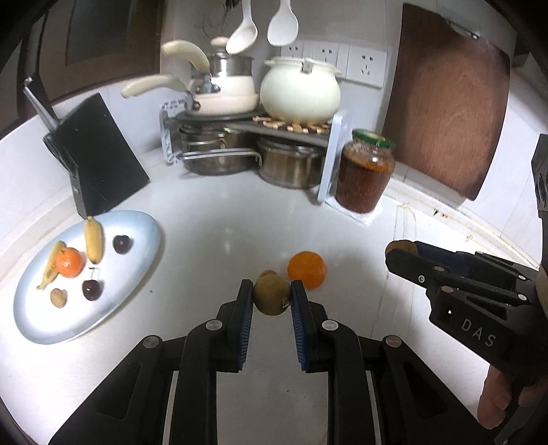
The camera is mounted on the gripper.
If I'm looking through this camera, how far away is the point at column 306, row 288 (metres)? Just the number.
0.236
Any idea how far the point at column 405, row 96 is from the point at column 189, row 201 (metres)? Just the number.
0.481
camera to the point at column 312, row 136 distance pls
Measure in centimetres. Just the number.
31.4
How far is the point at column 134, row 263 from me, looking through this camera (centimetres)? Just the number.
24.3
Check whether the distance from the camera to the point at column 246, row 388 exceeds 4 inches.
yes
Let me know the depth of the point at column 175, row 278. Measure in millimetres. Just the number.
242
